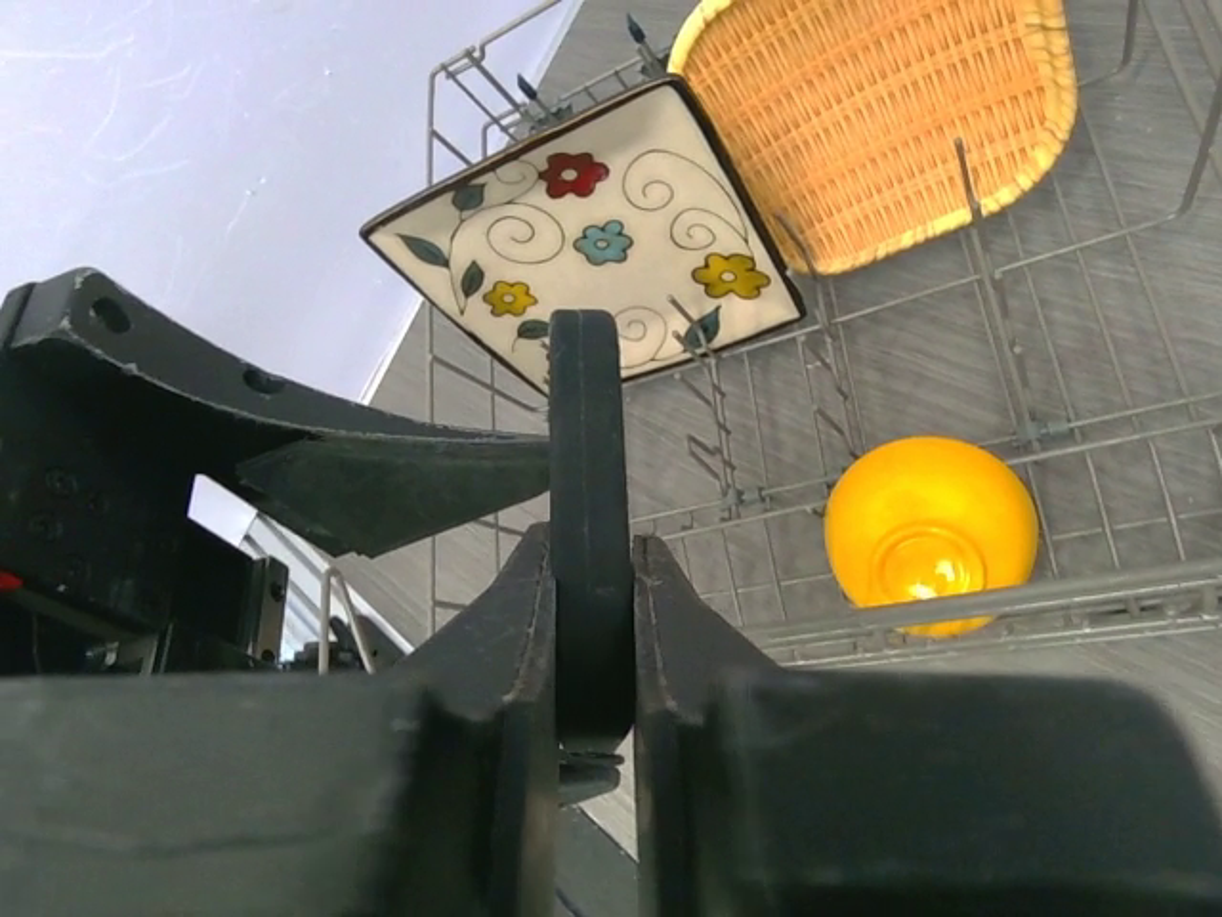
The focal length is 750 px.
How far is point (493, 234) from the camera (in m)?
0.444
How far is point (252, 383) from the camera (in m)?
0.170
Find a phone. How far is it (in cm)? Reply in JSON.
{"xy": [589, 478], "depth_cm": 11.6}
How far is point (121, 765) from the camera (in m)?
0.032
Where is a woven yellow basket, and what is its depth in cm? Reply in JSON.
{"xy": [879, 115], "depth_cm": 42.9}
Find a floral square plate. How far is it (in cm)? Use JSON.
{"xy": [592, 239], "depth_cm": 45.0}
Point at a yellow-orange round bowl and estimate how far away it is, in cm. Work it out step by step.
Pixel: (930, 530)
Endpoints: (825, 532), (1031, 502)
Span in pixels = √((1031 − 825)² + (532 − 502)²) = 208 px
Real span ≈ 10.3 cm
Depth = focal length × real span / span in pixels = 750 × 10.3 / 208 = 37.1 cm
